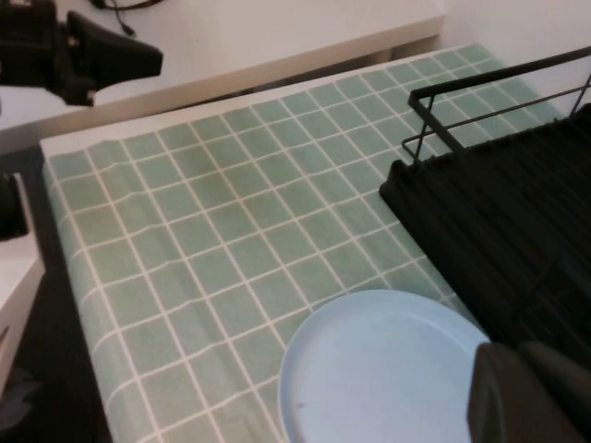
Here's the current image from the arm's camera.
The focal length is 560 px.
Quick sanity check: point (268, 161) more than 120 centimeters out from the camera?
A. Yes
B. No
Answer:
B. No
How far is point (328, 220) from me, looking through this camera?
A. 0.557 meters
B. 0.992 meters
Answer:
A. 0.557 meters
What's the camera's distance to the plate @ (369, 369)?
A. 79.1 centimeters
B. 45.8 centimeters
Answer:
B. 45.8 centimeters
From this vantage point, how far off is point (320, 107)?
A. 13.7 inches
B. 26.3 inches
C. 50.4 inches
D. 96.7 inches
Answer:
B. 26.3 inches
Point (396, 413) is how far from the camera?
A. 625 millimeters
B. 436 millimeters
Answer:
B. 436 millimeters
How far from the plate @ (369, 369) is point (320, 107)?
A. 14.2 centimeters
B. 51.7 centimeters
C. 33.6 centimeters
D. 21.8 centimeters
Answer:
C. 33.6 centimeters
